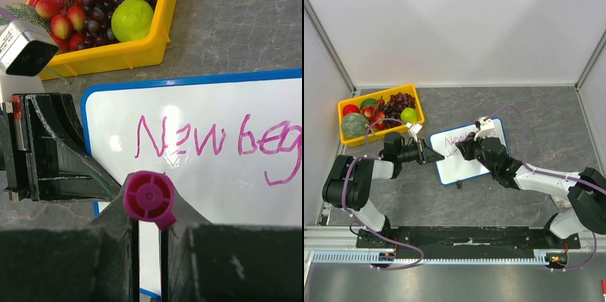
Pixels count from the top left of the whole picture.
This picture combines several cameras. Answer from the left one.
**Question:** Can you estimate how wide the pink marker at 149,198 actually is (mm)? A rough figure will do.
**Answer:** Around 16 millimeters

**Question:** Find which of the whiteboard at 255,201 and the pink marker at 149,198 lies farther from the camera.
**Answer:** The whiteboard

